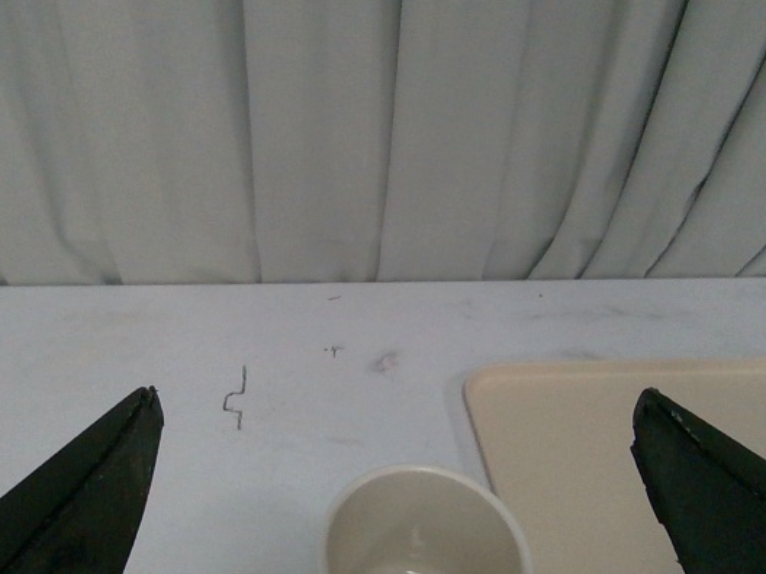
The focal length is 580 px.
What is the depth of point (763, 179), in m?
0.535
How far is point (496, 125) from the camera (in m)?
0.501
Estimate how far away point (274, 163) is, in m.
0.513
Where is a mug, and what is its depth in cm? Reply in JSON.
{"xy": [424, 539], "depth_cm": 32.9}
